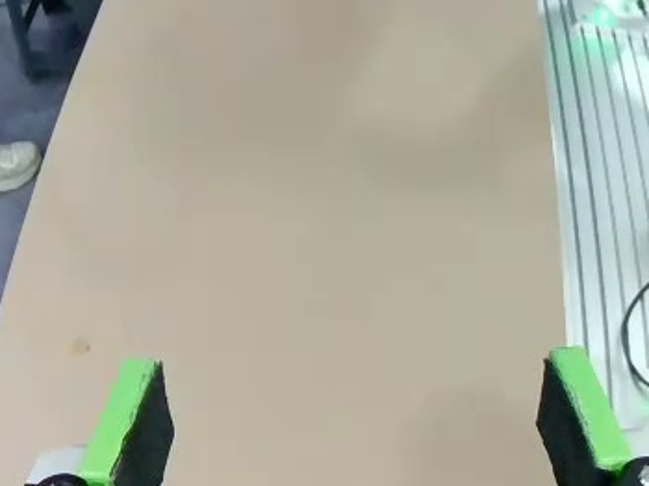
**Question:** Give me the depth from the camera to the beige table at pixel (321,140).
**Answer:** roughly 76.3cm

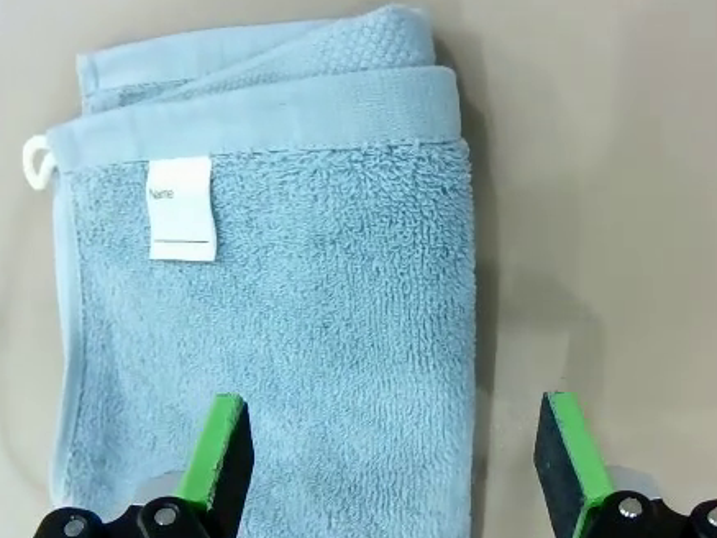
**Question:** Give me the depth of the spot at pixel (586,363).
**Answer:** roughly 15.6cm

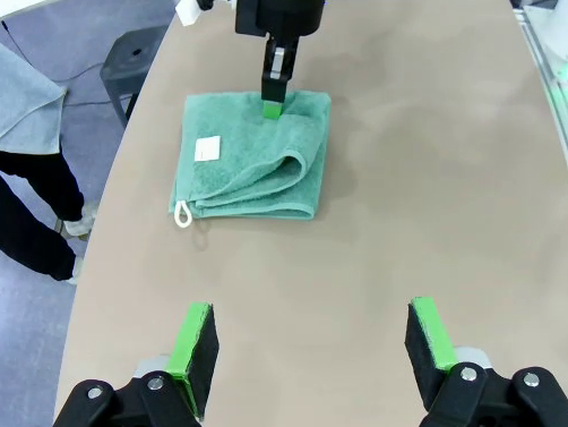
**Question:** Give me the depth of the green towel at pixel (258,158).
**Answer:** roughly 47.2cm

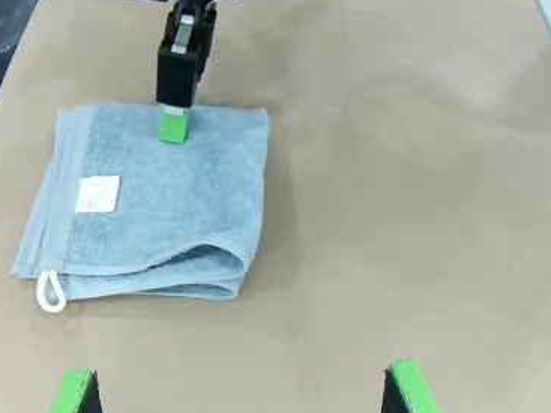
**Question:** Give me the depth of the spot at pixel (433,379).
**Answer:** roughly 36.6cm

